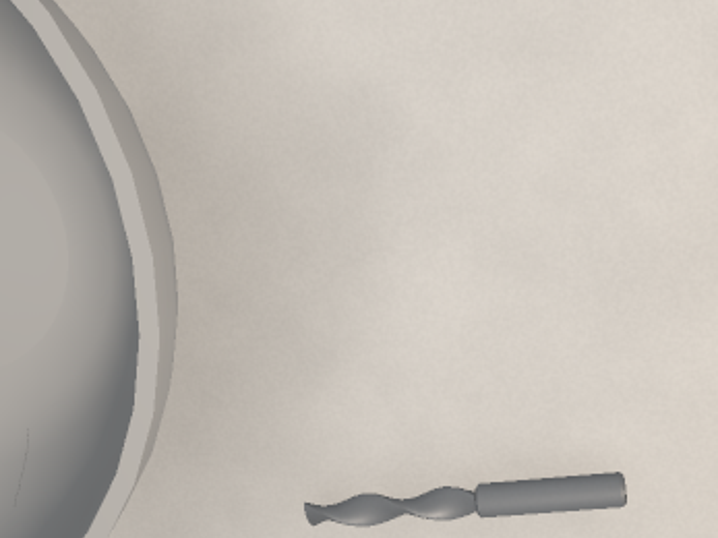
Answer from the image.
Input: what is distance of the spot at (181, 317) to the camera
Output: About 178 millimetres.
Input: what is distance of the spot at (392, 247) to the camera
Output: About 164 millimetres.
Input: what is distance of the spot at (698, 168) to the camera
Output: About 146 millimetres.
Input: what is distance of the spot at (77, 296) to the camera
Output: About 179 millimetres.
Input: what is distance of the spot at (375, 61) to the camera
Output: About 158 millimetres.
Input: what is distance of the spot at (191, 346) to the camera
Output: About 179 millimetres.
